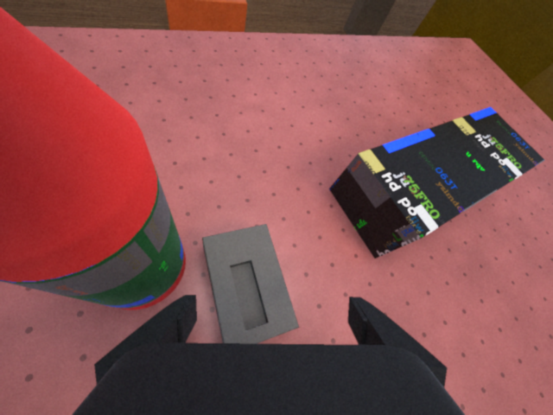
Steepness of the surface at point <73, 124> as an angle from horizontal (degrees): 66 deg
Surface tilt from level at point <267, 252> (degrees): 0 deg
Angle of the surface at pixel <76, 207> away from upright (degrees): 24 deg
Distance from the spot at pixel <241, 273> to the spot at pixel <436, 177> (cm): 17 centimetres
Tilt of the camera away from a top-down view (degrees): 30 deg
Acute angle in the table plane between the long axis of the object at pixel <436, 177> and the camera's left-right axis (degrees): 29 deg
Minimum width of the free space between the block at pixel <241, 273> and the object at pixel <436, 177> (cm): 8 centimetres
